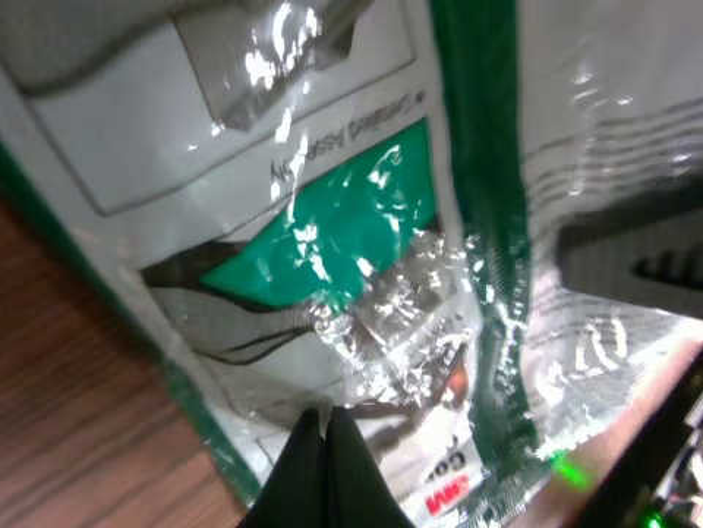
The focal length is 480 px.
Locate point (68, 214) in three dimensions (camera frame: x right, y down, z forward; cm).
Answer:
(-3.8, -0.7, 6.2)

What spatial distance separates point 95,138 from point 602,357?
15.8 centimetres

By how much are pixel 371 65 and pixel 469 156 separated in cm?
3.1

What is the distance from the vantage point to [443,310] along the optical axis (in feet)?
0.366

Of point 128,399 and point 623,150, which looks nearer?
point 128,399

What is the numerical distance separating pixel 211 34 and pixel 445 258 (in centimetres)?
6.6

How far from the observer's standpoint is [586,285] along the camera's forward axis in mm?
125

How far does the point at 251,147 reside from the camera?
7.0 cm

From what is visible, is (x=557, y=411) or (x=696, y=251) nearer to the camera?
(x=696, y=251)

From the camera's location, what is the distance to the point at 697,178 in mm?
111

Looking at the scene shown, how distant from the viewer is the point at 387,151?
0.085 m

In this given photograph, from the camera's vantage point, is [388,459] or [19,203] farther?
[388,459]

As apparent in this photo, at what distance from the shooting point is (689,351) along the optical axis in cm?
42.9

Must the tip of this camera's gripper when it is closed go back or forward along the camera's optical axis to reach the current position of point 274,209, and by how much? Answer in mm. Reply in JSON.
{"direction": "back", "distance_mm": 18}

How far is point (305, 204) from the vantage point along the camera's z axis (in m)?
0.080

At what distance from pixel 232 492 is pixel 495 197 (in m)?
0.089

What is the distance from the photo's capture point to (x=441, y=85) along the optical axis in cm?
8.4

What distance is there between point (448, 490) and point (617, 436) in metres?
0.270

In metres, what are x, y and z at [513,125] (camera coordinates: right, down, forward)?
(0.033, -0.028, 0.097)

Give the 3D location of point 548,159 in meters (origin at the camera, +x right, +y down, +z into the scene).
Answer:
(0.043, -0.023, 0.107)

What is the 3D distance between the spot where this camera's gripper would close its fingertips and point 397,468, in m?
0.041

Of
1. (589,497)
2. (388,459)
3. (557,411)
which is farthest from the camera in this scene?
(589,497)

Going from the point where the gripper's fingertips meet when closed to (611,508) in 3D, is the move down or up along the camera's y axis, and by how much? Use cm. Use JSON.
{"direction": "down", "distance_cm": 15.6}

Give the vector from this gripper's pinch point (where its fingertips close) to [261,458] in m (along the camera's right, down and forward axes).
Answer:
(-0.014, 0.008, 0.007)

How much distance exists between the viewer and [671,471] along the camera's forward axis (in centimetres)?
39.8

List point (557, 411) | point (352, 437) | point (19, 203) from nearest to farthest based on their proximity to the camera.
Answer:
point (19, 203), point (352, 437), point (557, 411)

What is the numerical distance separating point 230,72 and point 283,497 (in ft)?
0.189
